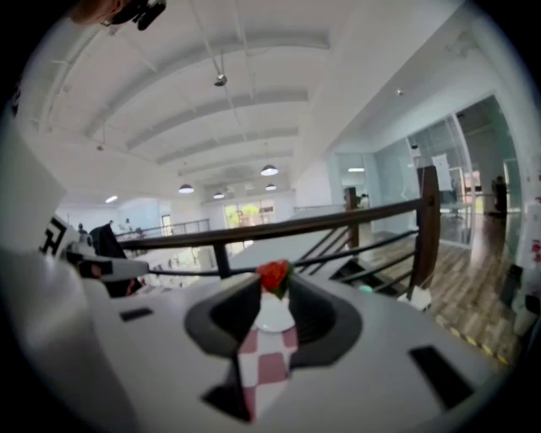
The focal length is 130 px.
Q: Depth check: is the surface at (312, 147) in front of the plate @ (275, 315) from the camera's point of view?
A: no
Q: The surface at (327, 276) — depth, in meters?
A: 2.145 m
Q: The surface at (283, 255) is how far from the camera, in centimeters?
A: 221.4 cm
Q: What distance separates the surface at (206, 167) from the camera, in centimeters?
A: 504.5 cm
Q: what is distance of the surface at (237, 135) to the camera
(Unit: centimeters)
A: 395.5 cm
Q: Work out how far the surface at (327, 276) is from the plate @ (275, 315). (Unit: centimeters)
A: 220.7 cm
